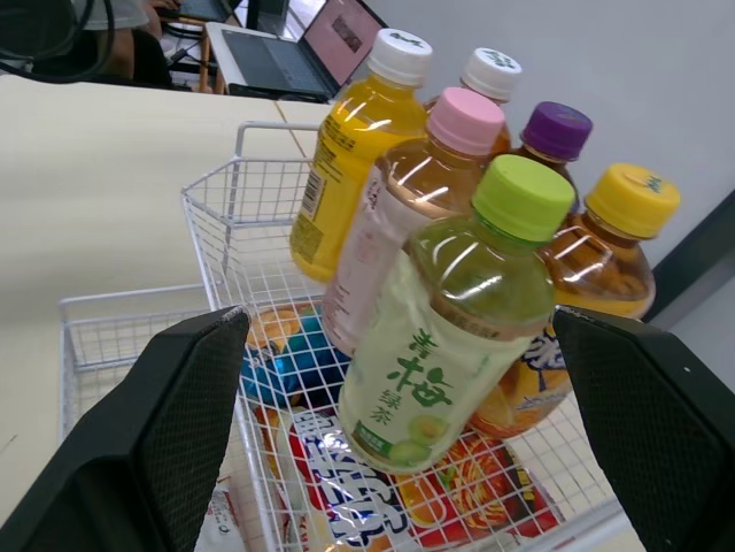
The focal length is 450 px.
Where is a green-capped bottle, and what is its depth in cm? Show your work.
Pixel: (442, 345)
Edges: (394, 263), (515, 360)
Apparent size = sqrt((515 - 394)**2 + (360 - 263)**2) = 155 px
Actual size ~ 5.7 cm
Distance = focal length * actual size / apparent size = 450 * 5.7 / 155 = 16.5 cm
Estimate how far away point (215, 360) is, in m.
0.081
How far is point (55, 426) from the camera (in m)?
0.321
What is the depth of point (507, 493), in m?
0.284
